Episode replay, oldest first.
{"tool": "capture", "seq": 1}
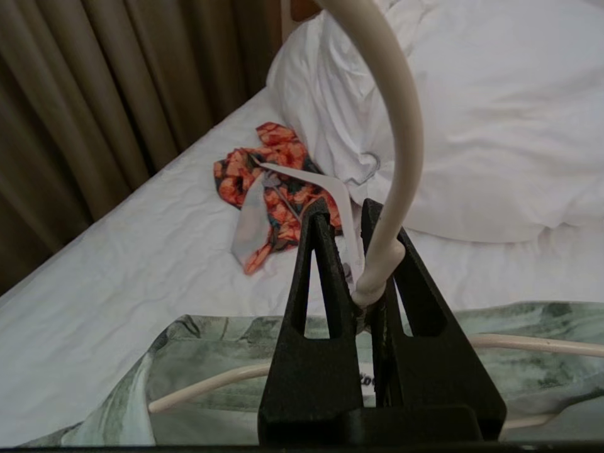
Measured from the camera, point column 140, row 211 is 104.1cm away.
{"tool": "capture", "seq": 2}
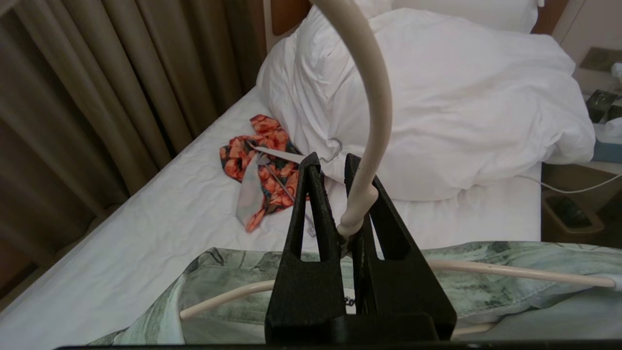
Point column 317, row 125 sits 100.5cm from the camera.
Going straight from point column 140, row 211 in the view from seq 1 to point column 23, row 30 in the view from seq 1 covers 76.3cm.
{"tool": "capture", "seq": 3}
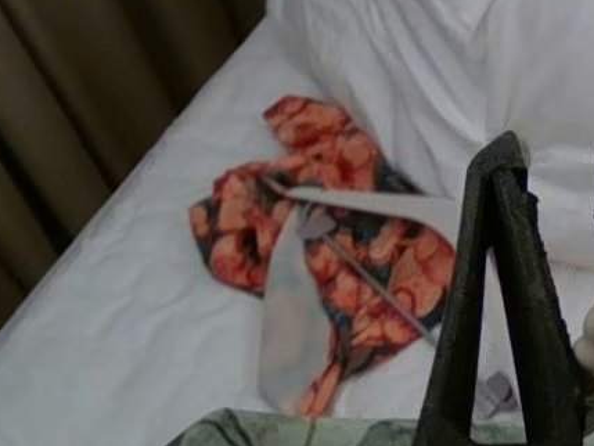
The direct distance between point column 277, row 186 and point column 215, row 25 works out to 114.0cm.
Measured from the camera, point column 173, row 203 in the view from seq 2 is 100.6cm away.
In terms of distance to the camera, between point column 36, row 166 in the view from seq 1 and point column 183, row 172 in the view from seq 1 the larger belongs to point column 36, row 166 in the view from seq 1.
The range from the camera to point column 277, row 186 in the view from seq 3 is 115.8cm.
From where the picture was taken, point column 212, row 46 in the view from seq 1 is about 185.5cm away.
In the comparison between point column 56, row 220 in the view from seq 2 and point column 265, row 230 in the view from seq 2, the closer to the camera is point column 265, row 230 in the view from seq 2.
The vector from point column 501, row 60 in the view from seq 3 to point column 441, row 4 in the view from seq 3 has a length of 9.3cm.
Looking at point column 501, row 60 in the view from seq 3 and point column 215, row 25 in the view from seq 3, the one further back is point column 215, row 25 in the view from seq 3.
